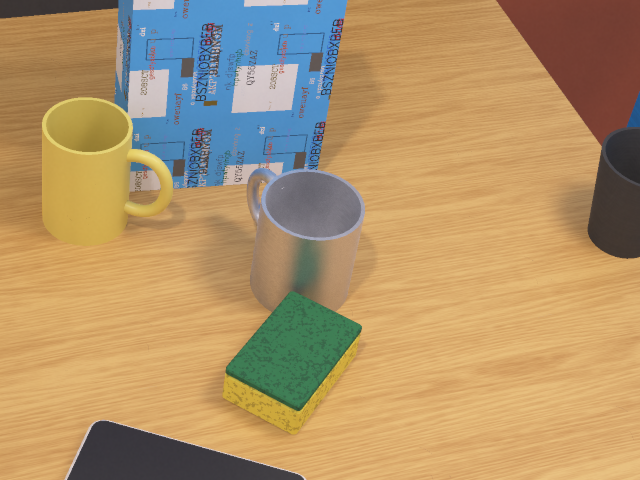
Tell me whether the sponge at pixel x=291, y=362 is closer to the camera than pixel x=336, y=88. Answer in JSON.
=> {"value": true}
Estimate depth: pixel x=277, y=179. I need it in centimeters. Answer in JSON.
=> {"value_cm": 105.7}
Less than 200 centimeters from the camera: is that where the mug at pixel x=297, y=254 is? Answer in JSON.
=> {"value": true}
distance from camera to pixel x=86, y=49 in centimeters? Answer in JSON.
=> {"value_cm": 128.1}
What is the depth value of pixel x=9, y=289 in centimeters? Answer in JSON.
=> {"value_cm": 105.7}
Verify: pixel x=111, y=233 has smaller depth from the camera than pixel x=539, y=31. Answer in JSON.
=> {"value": true}
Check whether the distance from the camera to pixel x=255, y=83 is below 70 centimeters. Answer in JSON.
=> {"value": false}
